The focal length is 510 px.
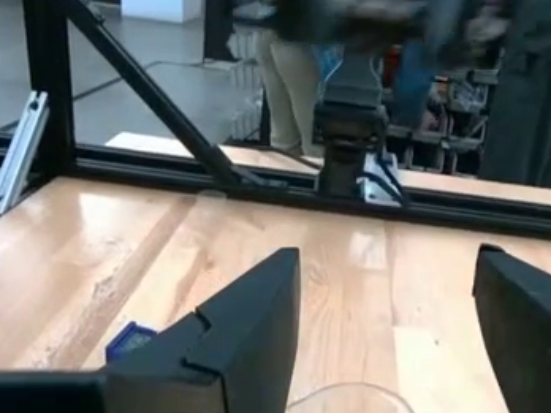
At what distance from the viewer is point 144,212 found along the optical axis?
0.61m

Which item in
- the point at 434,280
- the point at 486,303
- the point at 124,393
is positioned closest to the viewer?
the point at 124,393

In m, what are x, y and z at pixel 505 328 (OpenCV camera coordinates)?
(0.040, 0.021, 0.086)

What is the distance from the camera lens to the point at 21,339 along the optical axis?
0.41 meters

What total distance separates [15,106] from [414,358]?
3159 millimetres

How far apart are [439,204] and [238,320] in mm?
617

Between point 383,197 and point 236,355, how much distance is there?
0.60m

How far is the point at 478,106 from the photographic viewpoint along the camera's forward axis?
6.930 feet

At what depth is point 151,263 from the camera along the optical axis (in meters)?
0.52

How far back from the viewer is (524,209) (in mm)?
649

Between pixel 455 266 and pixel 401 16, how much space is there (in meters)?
0.33

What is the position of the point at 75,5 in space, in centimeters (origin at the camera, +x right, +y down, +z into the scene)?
(-21.8, -22.2, 58.1)

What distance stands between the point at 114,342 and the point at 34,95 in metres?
0.37

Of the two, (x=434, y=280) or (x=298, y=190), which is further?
(x=298, y=190)

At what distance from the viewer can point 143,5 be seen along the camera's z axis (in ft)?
16.68

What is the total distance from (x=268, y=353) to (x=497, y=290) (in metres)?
0.04

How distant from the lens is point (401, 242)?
587 mm

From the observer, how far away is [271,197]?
0.64m

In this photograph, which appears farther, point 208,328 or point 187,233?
point 187,233

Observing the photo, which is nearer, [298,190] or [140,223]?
[140,223]

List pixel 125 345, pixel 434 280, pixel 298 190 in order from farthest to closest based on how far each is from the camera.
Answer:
pixel 298 190 > pixel 434 280 > pixel 125 345

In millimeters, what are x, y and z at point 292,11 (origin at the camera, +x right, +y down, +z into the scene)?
(10, -111, 289)

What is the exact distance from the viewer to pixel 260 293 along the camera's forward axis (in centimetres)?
8.3
